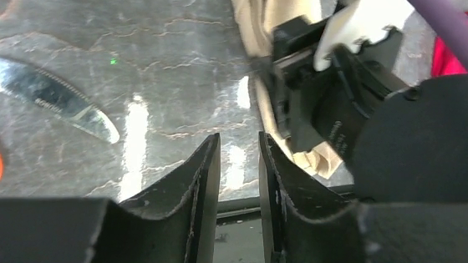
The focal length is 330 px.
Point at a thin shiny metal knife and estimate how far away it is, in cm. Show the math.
Pixel: (13, 78)
Opposite edges: (39, 106), (52, 75)
Apparent size = sqrt((52 - 39)**2 + (106 - 75)**2) = 34 px
Actual size ~ 2.2 cm
Depth = focal length * actual size / apparent size = 330 * 2.2 / 34 = 21.4 cm
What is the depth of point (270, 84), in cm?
27.6
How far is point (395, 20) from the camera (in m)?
0.176
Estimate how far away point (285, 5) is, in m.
0.283
